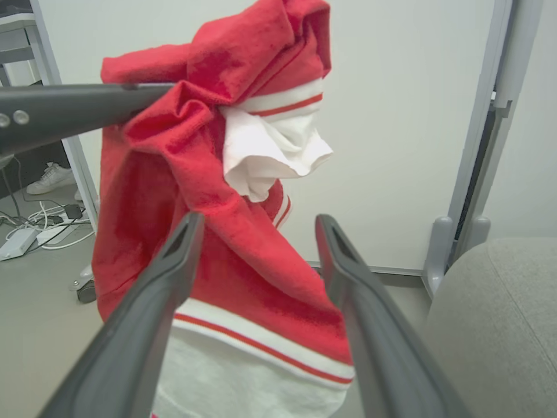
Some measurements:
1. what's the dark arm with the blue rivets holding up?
the rivets are silvery, not blue; it's holding fabric
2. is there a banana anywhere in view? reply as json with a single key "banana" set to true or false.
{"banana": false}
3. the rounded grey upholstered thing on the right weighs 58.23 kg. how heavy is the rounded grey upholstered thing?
it weighs 58.23 kg.
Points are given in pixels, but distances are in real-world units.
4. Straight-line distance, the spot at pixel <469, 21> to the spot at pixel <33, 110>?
Roughly 66.3 centimeters.
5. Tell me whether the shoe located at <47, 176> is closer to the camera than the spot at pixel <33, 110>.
No.
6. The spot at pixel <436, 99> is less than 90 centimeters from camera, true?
Yes.
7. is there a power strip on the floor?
yes, there's a white one on the floor at the left.
